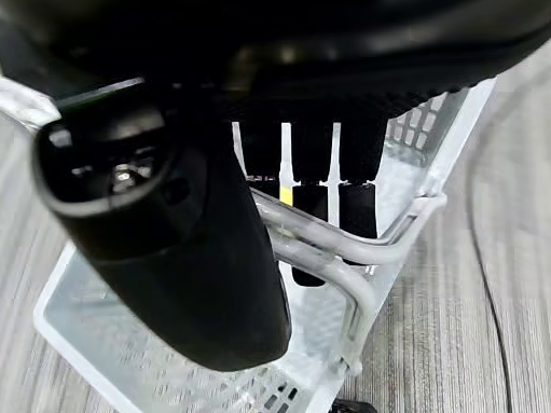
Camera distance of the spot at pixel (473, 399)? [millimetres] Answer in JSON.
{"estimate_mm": 512}
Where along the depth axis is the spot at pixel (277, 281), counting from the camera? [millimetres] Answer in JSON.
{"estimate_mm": 82}
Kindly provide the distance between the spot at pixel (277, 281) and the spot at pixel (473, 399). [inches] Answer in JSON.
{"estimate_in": 24.4}
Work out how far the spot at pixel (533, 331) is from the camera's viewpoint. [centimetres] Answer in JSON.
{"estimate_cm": 52.7}
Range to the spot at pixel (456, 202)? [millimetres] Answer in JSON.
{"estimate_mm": 622}
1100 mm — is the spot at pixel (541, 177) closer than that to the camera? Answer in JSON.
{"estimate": true}
